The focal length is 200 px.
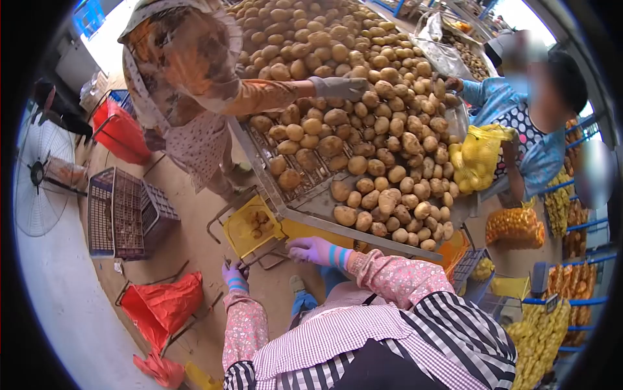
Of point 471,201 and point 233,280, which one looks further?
point 471,201

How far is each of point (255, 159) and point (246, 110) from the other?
0.509 feet

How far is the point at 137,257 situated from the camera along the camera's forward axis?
767 mm

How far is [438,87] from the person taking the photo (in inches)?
20.36

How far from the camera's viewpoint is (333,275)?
989 millimetres

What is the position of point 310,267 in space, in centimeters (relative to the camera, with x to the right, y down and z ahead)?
(-5.8, 49.5, 134.0)

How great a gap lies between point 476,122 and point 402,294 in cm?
76.3

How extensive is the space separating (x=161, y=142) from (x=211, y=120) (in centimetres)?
17.4

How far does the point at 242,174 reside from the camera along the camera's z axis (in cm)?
130.2

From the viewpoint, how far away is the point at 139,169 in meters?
1.06

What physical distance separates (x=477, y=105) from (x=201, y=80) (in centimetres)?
95.8

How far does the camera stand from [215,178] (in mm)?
850

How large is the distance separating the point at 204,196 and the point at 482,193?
1609 mm

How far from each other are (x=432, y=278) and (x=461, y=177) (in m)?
0.48

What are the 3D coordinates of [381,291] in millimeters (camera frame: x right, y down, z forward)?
(143, 218, 406)

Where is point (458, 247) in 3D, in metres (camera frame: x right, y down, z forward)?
(0.633, 0.233, 0.732)

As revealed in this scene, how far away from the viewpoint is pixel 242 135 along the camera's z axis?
0.54 m

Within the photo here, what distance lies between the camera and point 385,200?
54.9cm

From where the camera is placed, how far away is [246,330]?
0.34m
